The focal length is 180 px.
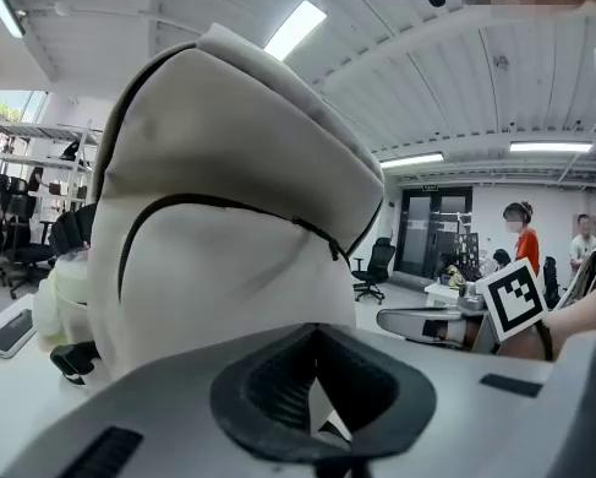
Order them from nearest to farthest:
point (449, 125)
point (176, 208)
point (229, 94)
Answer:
1. point (229, 94)
2. point (176, 208)
3. point (449, 125)

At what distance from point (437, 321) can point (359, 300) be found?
2952 mm

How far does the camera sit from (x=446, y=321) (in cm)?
15.0

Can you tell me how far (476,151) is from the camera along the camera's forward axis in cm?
217.7

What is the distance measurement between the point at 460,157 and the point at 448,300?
3.281 meters

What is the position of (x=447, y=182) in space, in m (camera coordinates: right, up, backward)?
(3.337, 1.287, -3.301)

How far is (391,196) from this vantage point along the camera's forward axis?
4.084 meters

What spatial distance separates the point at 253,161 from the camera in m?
0.136

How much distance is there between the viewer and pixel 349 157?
16.4 cm

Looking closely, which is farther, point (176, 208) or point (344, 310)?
point (344, 310)

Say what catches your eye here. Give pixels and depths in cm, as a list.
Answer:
- bag [228,260]: 13.5 cm

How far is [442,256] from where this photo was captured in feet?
4.016

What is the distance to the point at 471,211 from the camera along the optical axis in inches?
119.29

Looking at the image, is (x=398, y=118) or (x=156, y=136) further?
(x=398, y=118)

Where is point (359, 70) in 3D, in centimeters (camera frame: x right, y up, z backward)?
(57.7, 169.0, -139.1)

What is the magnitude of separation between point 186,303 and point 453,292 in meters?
1.494

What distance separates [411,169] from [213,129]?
14.692 feet

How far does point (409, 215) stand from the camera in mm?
4143
